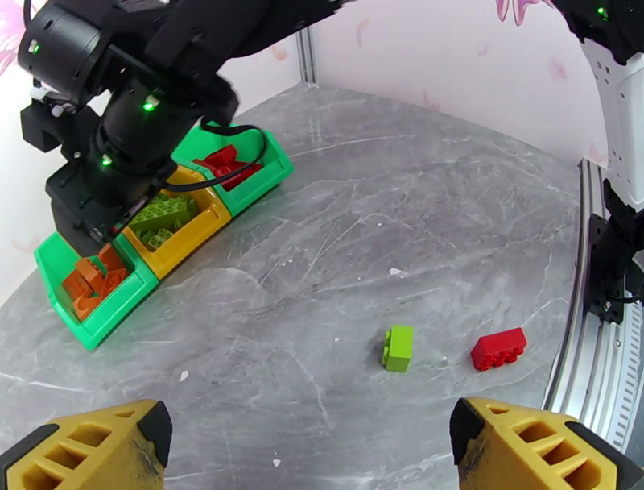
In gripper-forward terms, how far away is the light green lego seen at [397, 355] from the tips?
About 14.4 centimeters along the axis.

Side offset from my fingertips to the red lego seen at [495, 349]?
16.1 centimeters right, roughly.

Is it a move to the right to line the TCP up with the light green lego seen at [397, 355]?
yes

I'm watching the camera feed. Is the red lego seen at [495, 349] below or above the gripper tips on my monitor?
In the image, the red lego seen at [495, 349] is above the gripper tips.

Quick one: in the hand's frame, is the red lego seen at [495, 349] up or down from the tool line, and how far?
In the end effector's frame, the vertical correction needed to align with the red lego seen at [495, 349] is 10.7 centimeters down.

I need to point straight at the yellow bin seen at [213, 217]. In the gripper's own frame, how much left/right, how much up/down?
Move the gripper 12.1 centimeters left and 5.8 centimeters down.

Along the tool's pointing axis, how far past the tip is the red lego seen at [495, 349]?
About 13.0 centimeters along the axis.

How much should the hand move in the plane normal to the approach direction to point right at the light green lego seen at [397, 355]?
Shift 7.1 centimeters right and 11.5 centimeters down.

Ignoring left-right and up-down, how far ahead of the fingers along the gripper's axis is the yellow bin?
I'd say 31.9 centimeters.

